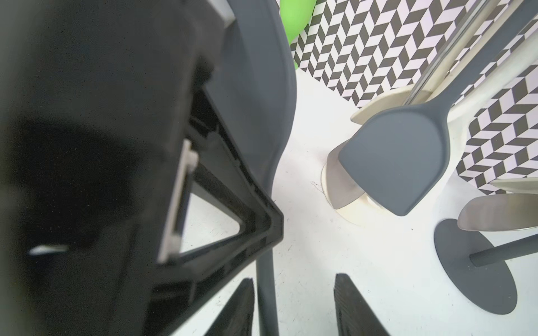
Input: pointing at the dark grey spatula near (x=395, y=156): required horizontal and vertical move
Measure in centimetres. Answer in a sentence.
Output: You point straight at the dark grey spatula near (x=395, y=156) after moving 11.2 centimetres right and 2.1 centimetres up.
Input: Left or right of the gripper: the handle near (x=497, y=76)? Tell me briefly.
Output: The handle near (x=497, y=76) lies to the gripper's right.
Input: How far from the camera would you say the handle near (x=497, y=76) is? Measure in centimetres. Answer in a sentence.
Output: Looking through the camera, the handle near (x=497, y=76) is about 14.3 centimetres away.
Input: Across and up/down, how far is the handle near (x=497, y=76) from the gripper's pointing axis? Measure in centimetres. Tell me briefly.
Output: Shift 16.8 centimetres right and 8.6 centimetres up.
